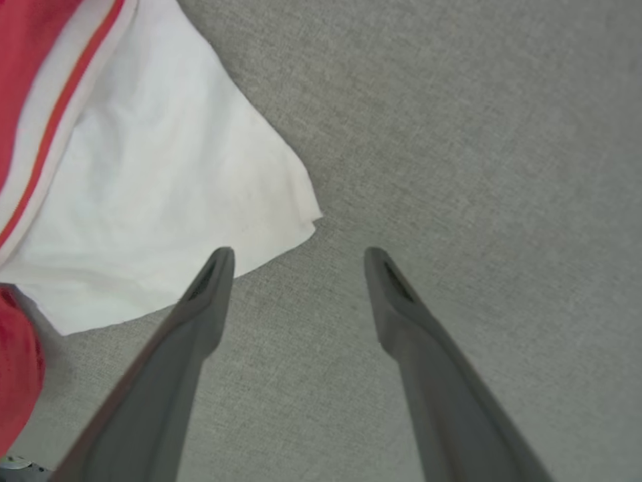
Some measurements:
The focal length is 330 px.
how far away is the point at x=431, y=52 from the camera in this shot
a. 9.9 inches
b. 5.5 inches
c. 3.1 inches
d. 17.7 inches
b
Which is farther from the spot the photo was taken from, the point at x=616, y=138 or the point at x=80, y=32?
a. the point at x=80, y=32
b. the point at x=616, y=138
b
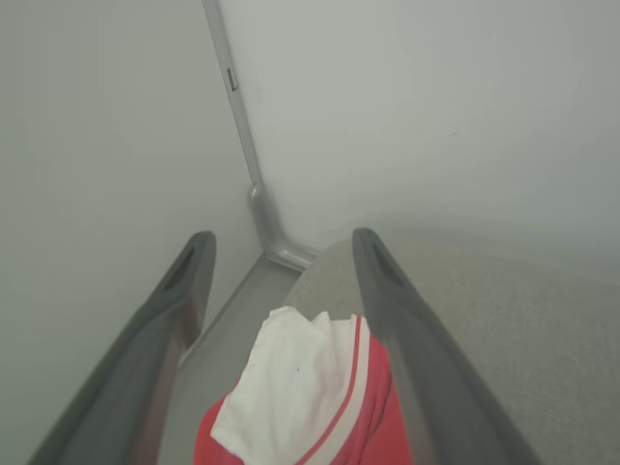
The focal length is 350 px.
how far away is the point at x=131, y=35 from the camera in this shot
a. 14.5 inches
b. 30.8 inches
a
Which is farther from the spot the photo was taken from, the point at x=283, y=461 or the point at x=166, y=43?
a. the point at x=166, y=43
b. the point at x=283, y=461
a
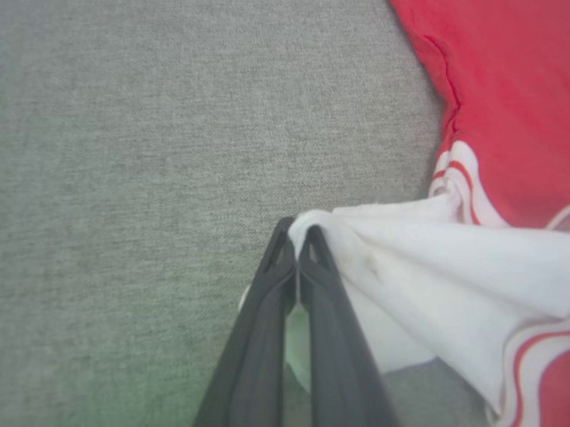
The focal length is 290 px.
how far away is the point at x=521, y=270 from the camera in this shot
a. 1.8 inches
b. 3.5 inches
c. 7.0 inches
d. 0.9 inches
b
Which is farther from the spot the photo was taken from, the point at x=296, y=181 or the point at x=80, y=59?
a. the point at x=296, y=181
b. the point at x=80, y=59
b
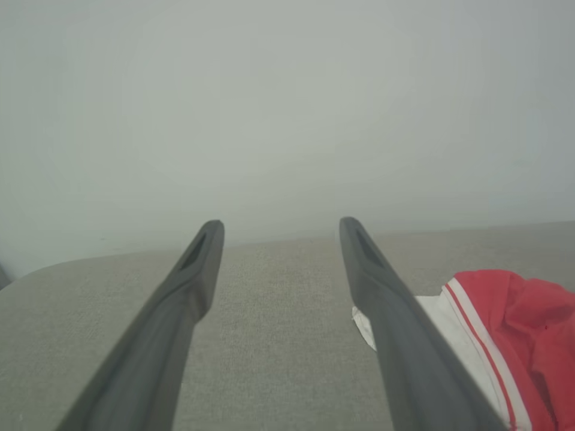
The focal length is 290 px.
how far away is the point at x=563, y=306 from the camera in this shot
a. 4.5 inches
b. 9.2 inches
b
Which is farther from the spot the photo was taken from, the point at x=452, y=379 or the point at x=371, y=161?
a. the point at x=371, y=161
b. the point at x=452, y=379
a
